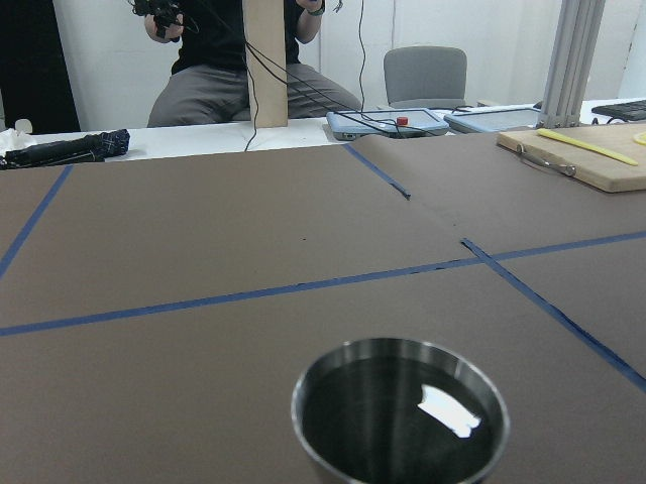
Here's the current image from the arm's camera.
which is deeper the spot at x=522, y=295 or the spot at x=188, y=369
spot at x=522, y=295

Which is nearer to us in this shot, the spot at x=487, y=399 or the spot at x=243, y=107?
spot at x=487, y=399

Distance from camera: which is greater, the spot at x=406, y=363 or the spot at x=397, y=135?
spot at x=397, y=135

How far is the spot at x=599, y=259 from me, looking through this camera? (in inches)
16.2

